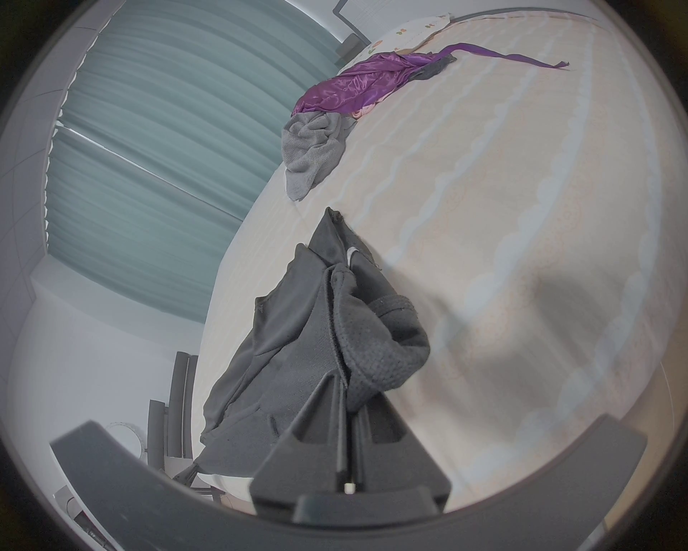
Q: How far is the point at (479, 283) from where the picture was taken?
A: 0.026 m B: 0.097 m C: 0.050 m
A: B
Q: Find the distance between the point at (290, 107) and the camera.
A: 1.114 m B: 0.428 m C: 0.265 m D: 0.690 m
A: A
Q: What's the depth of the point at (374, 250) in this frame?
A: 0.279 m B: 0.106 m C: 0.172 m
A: C
